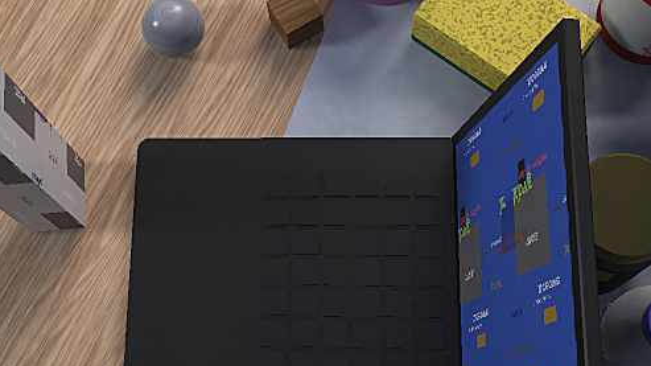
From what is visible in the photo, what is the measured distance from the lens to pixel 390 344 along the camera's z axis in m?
0.643

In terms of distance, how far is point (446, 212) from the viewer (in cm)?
66.5

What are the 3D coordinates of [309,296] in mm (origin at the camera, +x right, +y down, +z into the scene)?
(-10, 70, 652)

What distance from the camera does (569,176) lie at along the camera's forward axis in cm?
48.2

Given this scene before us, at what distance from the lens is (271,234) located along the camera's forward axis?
66.3 cm

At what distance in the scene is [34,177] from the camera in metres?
0.572

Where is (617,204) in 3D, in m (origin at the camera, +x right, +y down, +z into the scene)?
(0.153, 0.011, 0.563)

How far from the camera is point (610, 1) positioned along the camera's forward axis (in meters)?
0.669

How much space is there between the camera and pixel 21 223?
0.658 m

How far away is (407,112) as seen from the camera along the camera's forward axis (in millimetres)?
695

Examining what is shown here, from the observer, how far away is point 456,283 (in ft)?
2.142
